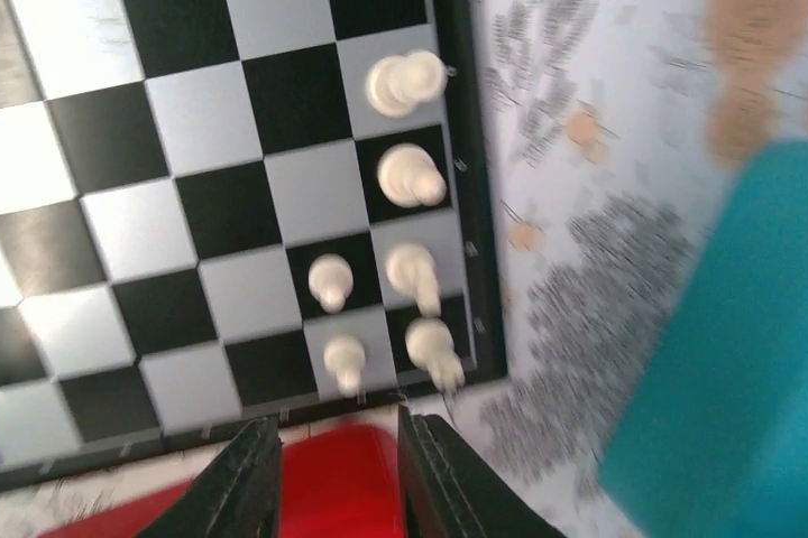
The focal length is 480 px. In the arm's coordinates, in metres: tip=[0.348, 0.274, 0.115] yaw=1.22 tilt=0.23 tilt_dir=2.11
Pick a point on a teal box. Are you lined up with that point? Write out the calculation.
Teal box: at (706, 471)
Spot straight below the gripper: (317, 303)
Error right in the image ~ 0.145 m
Error up in the image ~ -0.065 m
Image right, in the arm's axes = (cos(yaw), sin(yaw)) = (cos(1.22), sin(1.22)) = (0.344, 0.939)
Image up, in the arm's axes = (-sin(yaw), cos(yaw)) = (-0.939, 0.344)
Move = error right * image right + error up * image up = 0.145 * (0.344, 0.939) + (-0.065) * (-0.939, 0.344) = (0.111, 0.114) m
Goal = tip + move = (0.348, 0.274) + (0.111, 0.114) = (0.459, 0.388) m
Distance to move = sqrt(0.111**2 + 0.114**2) = 0.159 m
Lined up (within 0.02 m)? 0.159 >= 0.02, so no
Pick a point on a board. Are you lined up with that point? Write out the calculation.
Board: at (125, 148)
Spot straight below the gripper: (317, 303)
Error right in the image ~ -0.062 m
Error up in the image ~ 0.058 m
Image right, in the arm's axes = (cos(yaw), sin(yaw)) = (cos(1.22), sin(1.22)) = (0.344, 0.939)
Image up, in the arm's axes = (-sin(yaw), cos(yaw)) = (-0.939, 0.344)
Move = error right * image right + error up * image up = -0.062 * (0.344, 0.939) + 0.058 * (-0.939, 0.344) = (-0.076, -0.038) m
Goal = tip + move = (0.348, 0.274) + (-0.076, -0.038) = (0.272, 0.236) m
Distance to move = sqrt((-0.076)**2 + (-0.038)**2) = 0.085 m
Lined up (within 0.02 m)? 0.085 >= 0.02, so no
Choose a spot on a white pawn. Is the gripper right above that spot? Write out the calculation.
White pawn: at (428, 336)
Spot straight below the gripper: (317, 303)
Error right in the image ~ 0.042 m
Error up in the image ~ -0.013 m
Image right, in the arm's axes = (cos(yaw), sin(yaw)) = (cos(1.22), sin(1.22)) = (0.344, 0.939)
Image up, in the arm's axes = (-sin(yaw), cos(yaw)) = (-0.939, 0.344)
Move = error right * image right + error up * image up = 0.042 * (0.344, 0.939) + (-0.013) * (-0.939, 0.344) = (0.027, 0.035) m
Goal = tip + move = (0.348, 0.274) + (0.027, 0.035) = (0.375, 0.309) m
Distance to move = sqrt(0.027**2 + 0.035**2) = 0.044 m
Lined up (within 0.02 m)? 0.044 >= 0.02, so no
